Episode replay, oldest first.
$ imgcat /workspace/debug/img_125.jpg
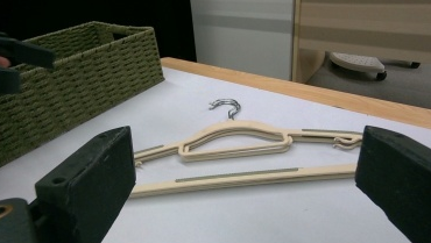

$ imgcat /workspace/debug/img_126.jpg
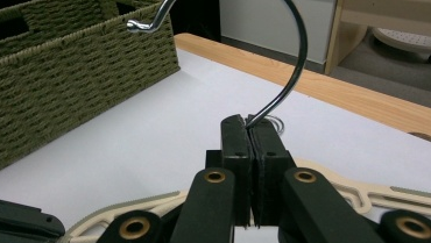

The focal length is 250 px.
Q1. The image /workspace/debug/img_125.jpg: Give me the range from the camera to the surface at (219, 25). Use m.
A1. ~1.72 meters

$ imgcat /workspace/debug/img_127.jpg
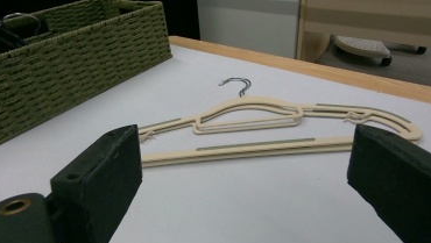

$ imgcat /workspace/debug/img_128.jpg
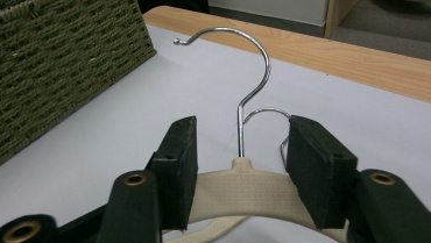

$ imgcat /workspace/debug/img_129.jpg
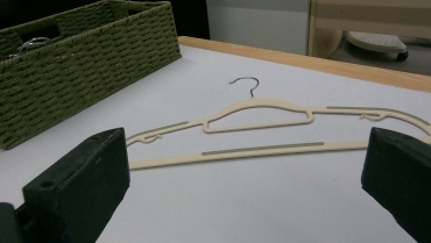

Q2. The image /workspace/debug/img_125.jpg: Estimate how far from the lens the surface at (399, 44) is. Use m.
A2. ~1.18 meters

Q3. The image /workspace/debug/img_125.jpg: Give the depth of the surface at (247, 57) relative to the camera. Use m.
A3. ~1.72 meters

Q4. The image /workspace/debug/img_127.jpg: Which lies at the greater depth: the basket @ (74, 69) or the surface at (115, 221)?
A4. the basket @ (74, 69)

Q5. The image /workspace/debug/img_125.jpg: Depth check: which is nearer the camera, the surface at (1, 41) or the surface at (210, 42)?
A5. the surface at (1, 41)

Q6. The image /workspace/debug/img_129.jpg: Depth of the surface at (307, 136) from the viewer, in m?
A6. ~0.32 meters

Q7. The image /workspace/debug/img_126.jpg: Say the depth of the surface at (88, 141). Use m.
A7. ~0.34 meters

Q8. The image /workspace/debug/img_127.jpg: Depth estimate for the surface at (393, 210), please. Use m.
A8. ~0.08 meters

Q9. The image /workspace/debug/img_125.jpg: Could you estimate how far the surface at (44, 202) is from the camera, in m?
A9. ~0.06 meters

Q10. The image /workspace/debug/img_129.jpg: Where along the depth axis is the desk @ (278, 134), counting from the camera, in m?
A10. ~0.33 meters

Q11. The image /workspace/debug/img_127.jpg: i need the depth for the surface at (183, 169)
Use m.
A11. ~0.31 meters

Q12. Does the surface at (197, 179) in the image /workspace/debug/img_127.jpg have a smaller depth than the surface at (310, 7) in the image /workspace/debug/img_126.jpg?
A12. yes

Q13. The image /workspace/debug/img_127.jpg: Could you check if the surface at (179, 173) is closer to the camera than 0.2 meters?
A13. no

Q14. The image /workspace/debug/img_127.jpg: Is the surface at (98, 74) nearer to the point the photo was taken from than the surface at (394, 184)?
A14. no

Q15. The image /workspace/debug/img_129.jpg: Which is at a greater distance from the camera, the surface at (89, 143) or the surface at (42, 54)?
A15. the surface at (42, 54)

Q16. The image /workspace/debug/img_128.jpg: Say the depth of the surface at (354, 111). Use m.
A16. ~0.23 meters

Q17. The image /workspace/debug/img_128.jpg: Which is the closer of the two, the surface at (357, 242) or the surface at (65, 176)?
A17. the surface at (357, 242)

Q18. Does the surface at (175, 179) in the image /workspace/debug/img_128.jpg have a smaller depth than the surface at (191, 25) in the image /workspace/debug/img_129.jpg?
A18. yes

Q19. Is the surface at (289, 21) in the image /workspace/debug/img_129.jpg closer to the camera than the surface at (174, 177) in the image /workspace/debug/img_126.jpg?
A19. no

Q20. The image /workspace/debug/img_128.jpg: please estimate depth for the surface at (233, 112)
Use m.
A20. ~0.26 meters

